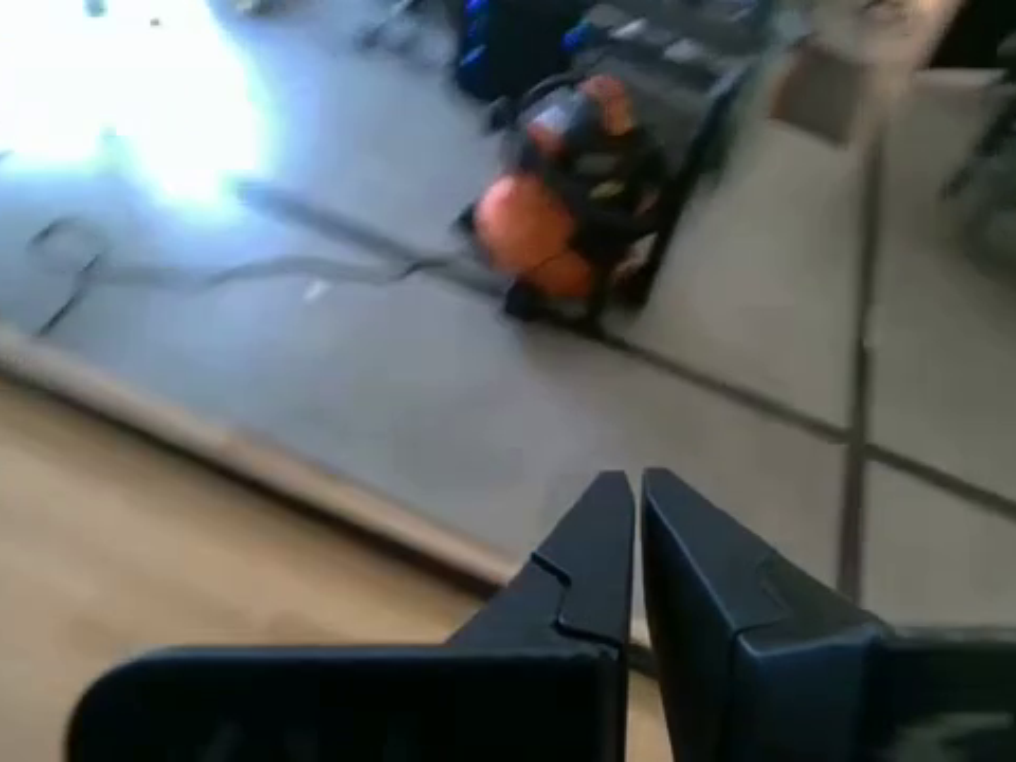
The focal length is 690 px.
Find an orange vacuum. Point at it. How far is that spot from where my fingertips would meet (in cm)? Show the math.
Where the fingertips would meet: pixel (637, 497), depth ≈ 10.9 cm
Orange vacuum: pixel (564, 214), depth ≈ 182.1 cm
Ahead = object depth - fingertip depth = 182.1 - 10.9 = 171.2 cm
Right of the fingertips ≈ -2.8 cm
Down from the fingertips ≈ -45.8 cm
Total distance = sqrt(ahead^2 + right^2 + down^2) = sqrt(171.2^2 + (-2.8)^2 + (-45.8)^2) = 177.2 cm
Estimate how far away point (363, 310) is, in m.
1.922
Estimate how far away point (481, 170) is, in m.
2.559
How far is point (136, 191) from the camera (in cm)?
203.4
